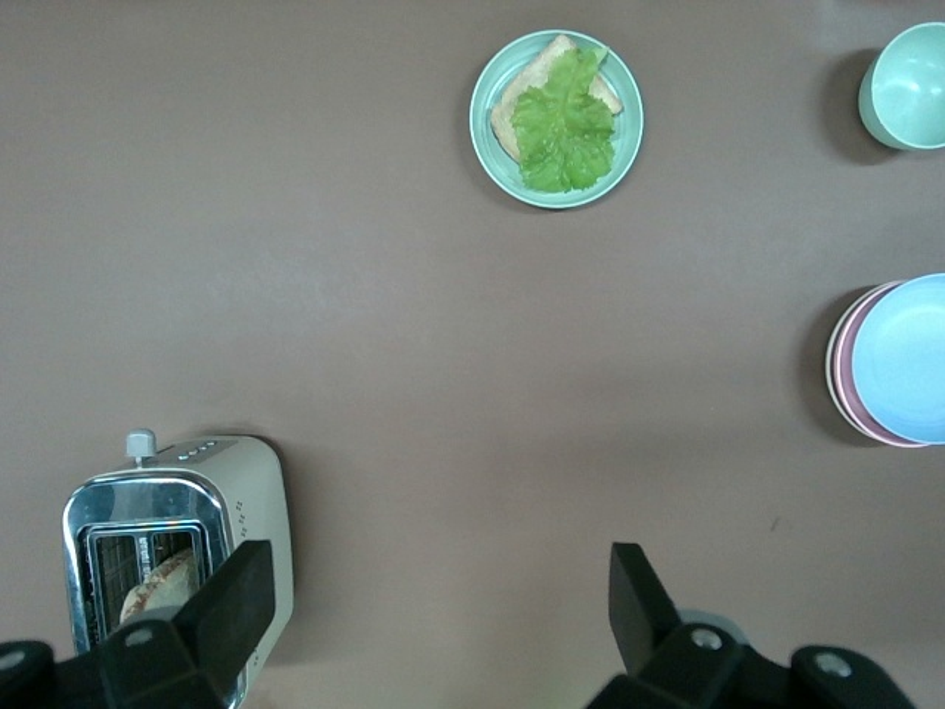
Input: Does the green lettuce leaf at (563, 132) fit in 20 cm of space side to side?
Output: yes
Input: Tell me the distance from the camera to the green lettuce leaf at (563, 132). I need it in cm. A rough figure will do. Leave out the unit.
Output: 64
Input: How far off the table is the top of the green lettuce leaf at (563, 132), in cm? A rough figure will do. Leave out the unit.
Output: 4
